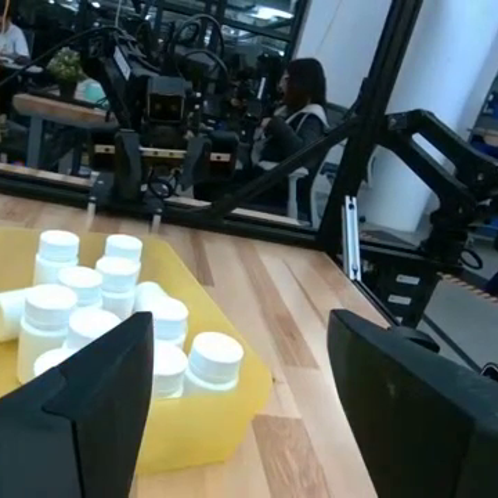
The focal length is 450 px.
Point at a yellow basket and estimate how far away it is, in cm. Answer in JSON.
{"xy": [197, 423], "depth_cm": 27.5}
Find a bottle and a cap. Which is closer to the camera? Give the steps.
Bottle: pixel (216, 353), depth ≈ 30.0 cm
Cap: pixel (58, 242), depth ≈ 41.0 cm
Depths: 30.0 < 41.0
Answer: bottle
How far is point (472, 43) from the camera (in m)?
3.186
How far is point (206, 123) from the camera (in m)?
0.583
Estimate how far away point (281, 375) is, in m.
0.423
